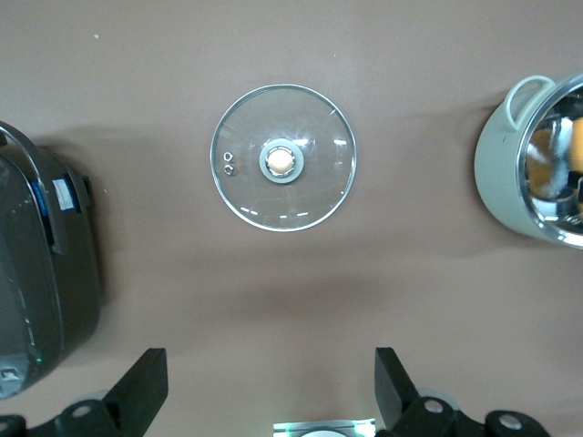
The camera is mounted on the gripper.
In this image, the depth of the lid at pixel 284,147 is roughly 21.3 in.
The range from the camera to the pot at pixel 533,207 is 18.3 in.
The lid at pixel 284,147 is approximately 9.4 in in width.
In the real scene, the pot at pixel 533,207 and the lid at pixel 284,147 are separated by 13.9 in, point to point.
